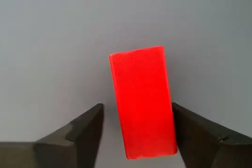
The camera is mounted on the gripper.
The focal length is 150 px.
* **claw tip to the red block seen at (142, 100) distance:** 3 cm
